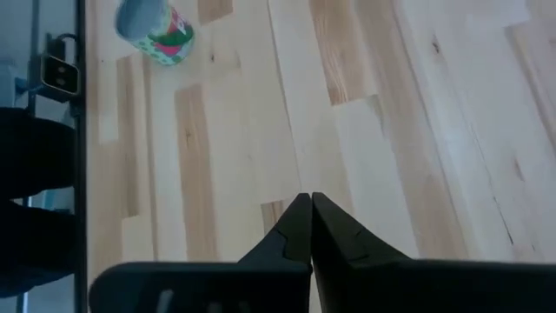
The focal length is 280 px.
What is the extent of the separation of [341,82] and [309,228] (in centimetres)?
22.5

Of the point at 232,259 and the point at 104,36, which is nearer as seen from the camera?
the point at 232,259

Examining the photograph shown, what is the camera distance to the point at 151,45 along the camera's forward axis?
1.001ft

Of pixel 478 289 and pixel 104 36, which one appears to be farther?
pixel 104 36

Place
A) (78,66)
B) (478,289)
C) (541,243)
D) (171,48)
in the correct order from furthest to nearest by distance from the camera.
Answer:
1. (78,66)
2. (171,48)
3. (541,243)
4. (478,289)

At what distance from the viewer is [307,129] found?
10.88 inches

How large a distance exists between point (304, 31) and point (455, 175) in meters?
0.20

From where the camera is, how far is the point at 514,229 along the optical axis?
211 millimetres

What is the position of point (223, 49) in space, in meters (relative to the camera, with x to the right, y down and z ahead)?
(-0.067, -0.126, 0.325)

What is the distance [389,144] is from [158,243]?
0.26 m

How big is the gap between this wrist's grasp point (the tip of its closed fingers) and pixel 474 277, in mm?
75

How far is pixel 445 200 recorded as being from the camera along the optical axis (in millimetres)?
229

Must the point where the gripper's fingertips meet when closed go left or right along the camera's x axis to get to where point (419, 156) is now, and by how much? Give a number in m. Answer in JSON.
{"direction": "right", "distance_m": 0.107}

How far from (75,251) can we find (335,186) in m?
0.33

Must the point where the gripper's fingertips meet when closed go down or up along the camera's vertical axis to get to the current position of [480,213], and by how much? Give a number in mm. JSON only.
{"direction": "down", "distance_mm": 25}

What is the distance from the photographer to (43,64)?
340 mm

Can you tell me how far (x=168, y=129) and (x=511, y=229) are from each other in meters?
0.34

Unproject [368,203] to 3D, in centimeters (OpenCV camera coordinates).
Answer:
(7.6, 4.0, 24.7)

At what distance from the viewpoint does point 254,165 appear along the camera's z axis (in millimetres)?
288

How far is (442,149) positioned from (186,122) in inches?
10.33

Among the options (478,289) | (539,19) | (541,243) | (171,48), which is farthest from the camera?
(171,48)

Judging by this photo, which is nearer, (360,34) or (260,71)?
(360,34)

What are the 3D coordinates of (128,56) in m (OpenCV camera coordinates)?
(-0.204, -0.135, 0.371)

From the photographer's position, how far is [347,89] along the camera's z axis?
271 millimetres

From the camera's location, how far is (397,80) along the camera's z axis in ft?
0.84

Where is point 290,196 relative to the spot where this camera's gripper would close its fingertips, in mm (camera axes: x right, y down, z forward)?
(-2, 17, 161)

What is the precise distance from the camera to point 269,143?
286 mm
